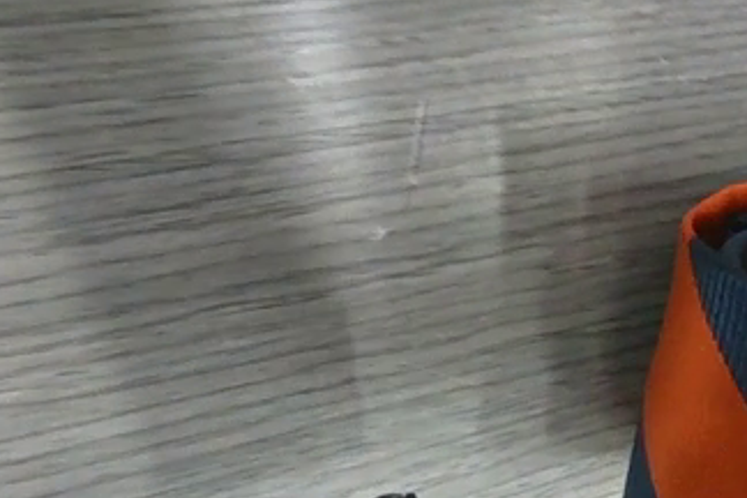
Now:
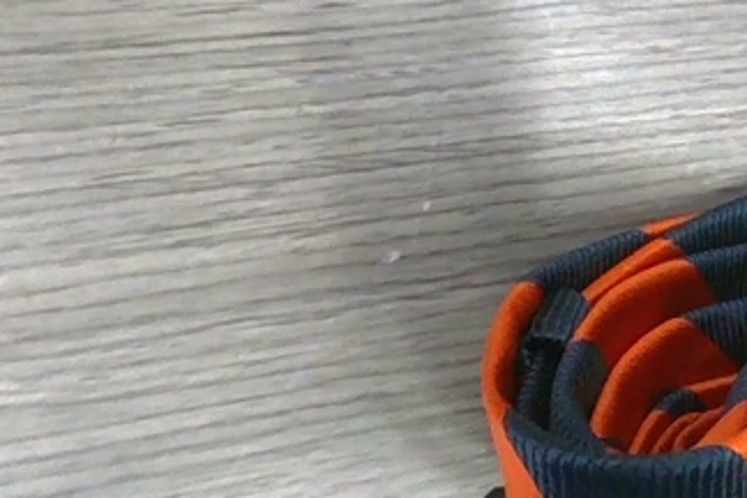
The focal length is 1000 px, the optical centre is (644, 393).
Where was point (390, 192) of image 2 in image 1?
[377, 167]
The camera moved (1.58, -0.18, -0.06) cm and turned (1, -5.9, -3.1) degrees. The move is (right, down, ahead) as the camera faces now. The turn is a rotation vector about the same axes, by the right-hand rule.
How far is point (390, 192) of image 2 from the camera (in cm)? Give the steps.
In image 1: (377, 167)
Lens distortion: small
Corrected for the turn = (377, 167) rotated by (-1, 5.9, 3.1) degrees = (497, 179)
Parallax in x = 497 - 390 = 107 px
Pixels from centre = 497 - 644 = -147 px
Depth = (focal length × move right - pixels from centre × move ahead) / parallax = (1000 × 1.58 - (-147) × (-0.06)) / 107 = (1580 - 8.82) / 107 = 1571.18 / 107 = 14.7 cm
